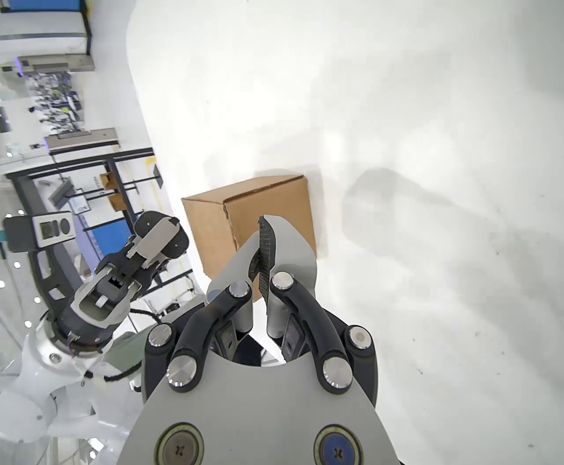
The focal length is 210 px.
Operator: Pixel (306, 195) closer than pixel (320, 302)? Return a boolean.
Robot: True
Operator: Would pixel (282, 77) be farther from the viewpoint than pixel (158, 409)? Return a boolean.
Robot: True
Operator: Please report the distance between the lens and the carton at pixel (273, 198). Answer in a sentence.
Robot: Seen from the camera, the carton at pixel (273, 198) lies at a depth of 165 mm.
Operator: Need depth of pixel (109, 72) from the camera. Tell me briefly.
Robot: Looking through the camera, pixel (109, 72) is about 2784 mm away.
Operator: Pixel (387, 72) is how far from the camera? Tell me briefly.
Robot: The depth of pixel (387, 72) is 110 mm.
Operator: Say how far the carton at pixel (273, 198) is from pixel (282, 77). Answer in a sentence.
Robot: The distance separating the carton at pixel (273, 198) and pixel (282, 77) is roughly 96 mm.
